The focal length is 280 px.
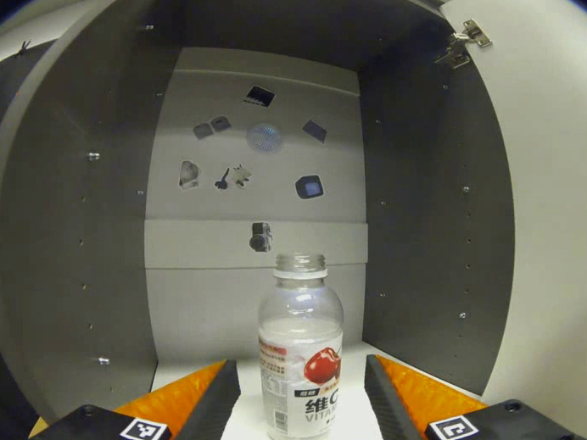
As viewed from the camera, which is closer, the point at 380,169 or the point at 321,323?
the point at 321,323

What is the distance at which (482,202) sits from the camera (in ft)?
0.790

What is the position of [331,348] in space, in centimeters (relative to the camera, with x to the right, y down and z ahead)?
(2.6, 10.0, 16.5)

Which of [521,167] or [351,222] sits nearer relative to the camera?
[521,167]

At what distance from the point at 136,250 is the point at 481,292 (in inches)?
15.86

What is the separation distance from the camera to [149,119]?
0.313m

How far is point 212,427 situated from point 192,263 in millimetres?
291

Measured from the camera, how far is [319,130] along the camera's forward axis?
45.2 centimetres

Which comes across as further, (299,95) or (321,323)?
(299,95)

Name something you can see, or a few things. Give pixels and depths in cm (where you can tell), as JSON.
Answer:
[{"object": "bottle", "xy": [301, 351], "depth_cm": 15.9}, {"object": "cabinet", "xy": [97, 186]}]

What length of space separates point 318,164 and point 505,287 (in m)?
0.344

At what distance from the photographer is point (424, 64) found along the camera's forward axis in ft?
1.007

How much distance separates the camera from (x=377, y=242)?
0.419 meters

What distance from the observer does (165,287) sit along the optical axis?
33.7 centimetres

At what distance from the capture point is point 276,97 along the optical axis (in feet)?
1.430

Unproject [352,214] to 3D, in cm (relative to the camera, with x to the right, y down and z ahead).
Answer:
(9.8, -1.2, 44.5)

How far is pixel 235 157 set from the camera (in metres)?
0.401

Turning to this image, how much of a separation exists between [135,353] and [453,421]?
30.5cm
